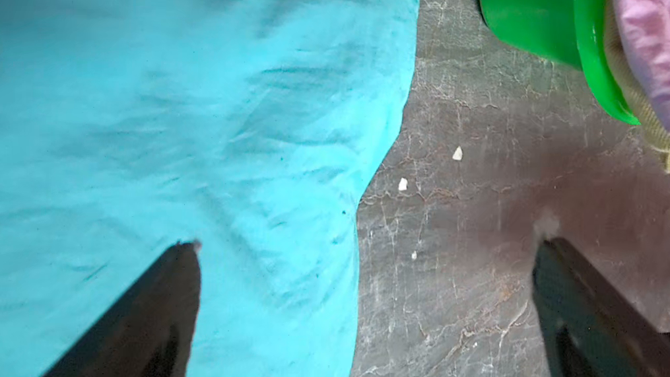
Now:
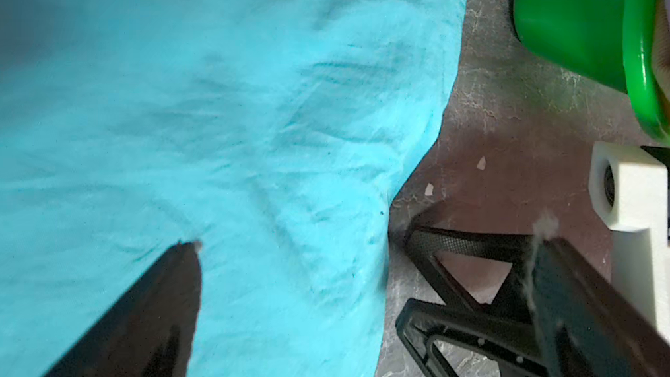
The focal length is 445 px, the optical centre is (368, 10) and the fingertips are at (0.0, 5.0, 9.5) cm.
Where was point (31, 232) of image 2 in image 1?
out of view
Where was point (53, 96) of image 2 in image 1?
out of view
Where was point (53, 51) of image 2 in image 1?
out of view
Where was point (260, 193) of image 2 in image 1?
[212, 203]
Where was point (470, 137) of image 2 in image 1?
[443, 129]
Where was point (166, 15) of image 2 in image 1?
[98, 36]
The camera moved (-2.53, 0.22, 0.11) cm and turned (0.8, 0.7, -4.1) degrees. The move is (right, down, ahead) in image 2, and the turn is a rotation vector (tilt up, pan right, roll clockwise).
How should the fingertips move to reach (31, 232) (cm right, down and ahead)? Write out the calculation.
In image 1: out of view, so can't triangulate
Depth by eye ≈ 12.2 cm
Right of the camera ≈ -9.3 cm
Down from the camera ≈ 5.7 cm
From the fingertips = (right, down, depth) - fingertips = (-9.3, 5.7, 12.2) - (0.0, 5.0, 9.5) = (-9.3, 0.7, 2.7) cm
Is that point where the fingertips would close? no
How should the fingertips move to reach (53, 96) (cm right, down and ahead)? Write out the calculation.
In image 1: out of view, so can't triangulate
Depth by eye ≈ 12.5 cm
Right of the camera = (x - centre x) * depth / focal length = (53 - 368) * 12.5 / 445 = -8.8 cm
Down from the camera = (y - centre y) * depth / focal length = (96 - 10) * 12.5 / 445 = 2.4 cm
From the fingertips = (right, down, depth) - fingertips = (-8.8, 2.4, 12.5) - (0.0, 5.0, 9.5) = (-8.8, -2.6, 3.0) cm
Is that point where the fingertips would close? no
